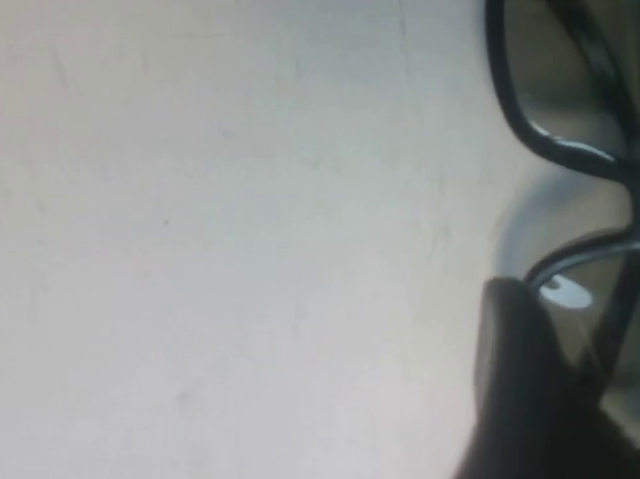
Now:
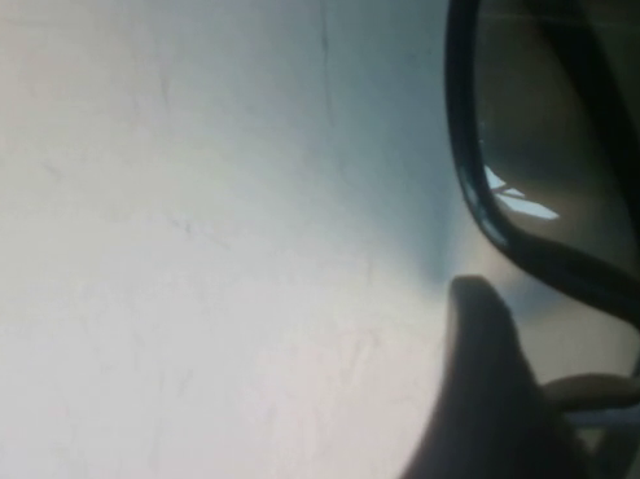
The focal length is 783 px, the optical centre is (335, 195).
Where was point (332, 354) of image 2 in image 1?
[427, 259]
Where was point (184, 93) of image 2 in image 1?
[316, 86]
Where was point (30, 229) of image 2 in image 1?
[219, 189]
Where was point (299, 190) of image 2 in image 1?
[396, 145]
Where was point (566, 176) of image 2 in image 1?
[577, 115]
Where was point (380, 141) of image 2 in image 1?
[448, 105]
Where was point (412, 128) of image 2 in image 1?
[469, 94]
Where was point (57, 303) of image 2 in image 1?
[239, 239]
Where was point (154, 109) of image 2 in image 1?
[297, 99]
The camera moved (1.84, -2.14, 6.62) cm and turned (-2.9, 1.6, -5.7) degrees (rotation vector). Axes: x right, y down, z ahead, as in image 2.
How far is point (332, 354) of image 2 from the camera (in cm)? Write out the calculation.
In image 1: (427, 259)
Lens distortion: small
Without the rotation = (427, 259) rotated by (2.9, -1.6, 5.7) degrees = (400, 227)
Shift in y = 227 − 354 = -127 px
Pixels from centre = 227 − 195 = 32 px
Depth = (focal length × move down − pixels from centre × move ahead) ÷ shift = (783 × (-2.14) − 32 × 6.62) ÷ (-127) = (-1675.62 − 211.84) ÷ (-127) = -1887.46 ÷ (-127) = 14.9 cm
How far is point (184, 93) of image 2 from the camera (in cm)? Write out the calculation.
In image 1: (316, 86)
Lens distortion: small
Without the rotation = (316, 86) rotated by (2.9, -1.6, 5.7) degrees = (307, 43)
Shift in x = 307 − 184 = 123 px
Pixels from centre = 307 − 335 = -28 px
Depth = (focal length × move right − pixels from centre × move ahead) ÷ shift = (783 × 1.84 − (-28) × 6.62) ÷ 123 = (1440.72 − (-185.36)) ÷ 123 = 1626.08 ÷ 123 = 13.2 cm
